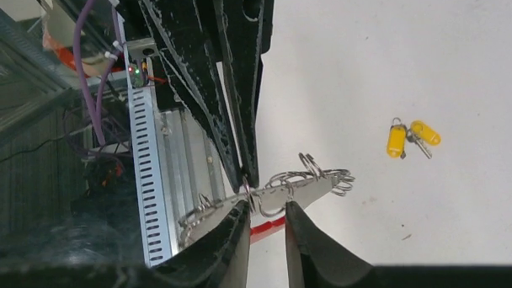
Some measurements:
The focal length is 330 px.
Along where the gripper points, the separation between its tips and the yellow-capped key at 419,128 is 10.8 inches.
The side offset from the fingertips to the yellow-capped key at 419,128 works out to 8.8 inches right.
